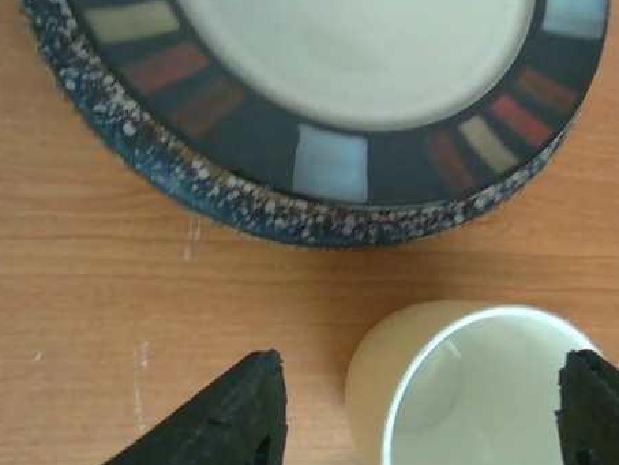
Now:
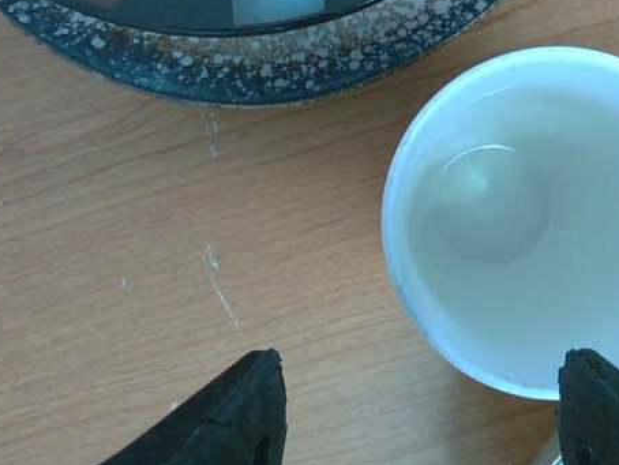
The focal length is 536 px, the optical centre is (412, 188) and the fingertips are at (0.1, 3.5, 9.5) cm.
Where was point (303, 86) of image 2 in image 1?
[299, 233]
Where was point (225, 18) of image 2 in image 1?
[286, 177]
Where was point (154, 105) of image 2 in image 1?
[149, 195]
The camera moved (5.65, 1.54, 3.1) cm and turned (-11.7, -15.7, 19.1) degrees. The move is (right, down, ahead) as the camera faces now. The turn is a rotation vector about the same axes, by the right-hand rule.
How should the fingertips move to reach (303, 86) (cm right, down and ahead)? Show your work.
In image 1: (299, 233)
Lens distortion: small
Without the rotation = (299, 233) rotated by (11.7, 15.7, -19.1) degrees = (448, 134)
Parallax in x = 448 - 303 = 145 px
Pixels from centre = 448 - 412 = 36 px
Depth = (focal length * move right - pixels from centre * move ahead) / parallax = (536 * 5.65 - 36 * 3.1) / 145 = (3028.4 - 111.6) / 145 = 2916.8 / 145 = 20.1 cm
Right of the camera = (x - centre x) * depth / focal length = (303 - 412) * 20.1 / 536 = -4.1 cm
Down from the camera = (y - centre y) * depth / focal length = (86 - 188) * 20.1 / 536 = -3.8 cm
From the fingertips = (right, down, depth) - fingertips = (-4.1, -3.8, 20.1) - (0.1, 3.5, 9.5) = (-4.2, -7.3, 10.6) cm
If I closed now, would that point be between the fingertips? no
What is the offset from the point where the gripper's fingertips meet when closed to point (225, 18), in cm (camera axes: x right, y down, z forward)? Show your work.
In image 1: (286, 177)
Lens distortion: small
Without the rotation = (286, 177) rotated by (11.7, 15.7, -19.1) degrees = (417, 86)
Parallax in x = 417 - 225 = 192 px
Pixels from centre = 417 - 412 = 5 px
Depth = (focal length * move right - pixels from centre * move ahead) / parallax = (536 * 5.65 - 5 * 3.1) / 192 = (3028.4 - 15.5) / 192 = 3012.9 / 192 = 15.7 cm
Right of the camera = (x - centre x) * depth / focal length = (225 - 412) * 15.7 / 536 = -5.5 cm
Down from the camera = (y - centre y) * depth / focal length = (18 - 188) * 15.7 / 536 = -5.0 cm
From the fingertips = (right, down, depth) - fingertips = (-5.5, -5.0, 15.7) - (0.1, 3.5, 9.5) = (-5.6, -8.5, 6.2) cm
If I closed now, would that point be between the fingertips? no
